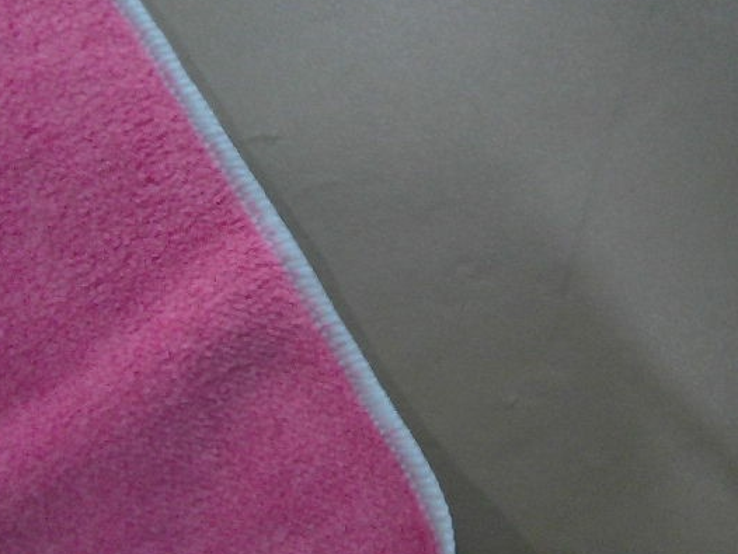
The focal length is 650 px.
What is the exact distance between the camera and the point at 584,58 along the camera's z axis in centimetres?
16.5

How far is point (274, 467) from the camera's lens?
0.164 metres

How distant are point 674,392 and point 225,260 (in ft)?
0.385

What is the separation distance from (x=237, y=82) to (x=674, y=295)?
0.126 meters

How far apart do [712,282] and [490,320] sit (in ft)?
0.184

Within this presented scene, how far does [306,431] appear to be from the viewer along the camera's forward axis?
163mm

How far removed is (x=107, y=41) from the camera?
0.174m

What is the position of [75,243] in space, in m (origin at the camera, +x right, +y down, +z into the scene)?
(-0.076, -0.009, 0.171)

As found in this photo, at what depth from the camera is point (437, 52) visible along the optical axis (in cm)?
16.9

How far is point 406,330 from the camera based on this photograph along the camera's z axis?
16.6 cm

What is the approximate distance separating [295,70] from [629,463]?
13.2cm

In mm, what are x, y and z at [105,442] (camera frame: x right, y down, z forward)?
(-66, 42, 167)

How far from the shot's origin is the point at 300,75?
171 mm

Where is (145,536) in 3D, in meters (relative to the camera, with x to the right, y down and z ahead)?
(-0.056, 0.065, 0.166)

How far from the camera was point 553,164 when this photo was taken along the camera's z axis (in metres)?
0.165

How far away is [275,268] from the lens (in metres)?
0.166

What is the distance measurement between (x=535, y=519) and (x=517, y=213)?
7.6cm

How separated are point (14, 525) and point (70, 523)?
0.048 ft
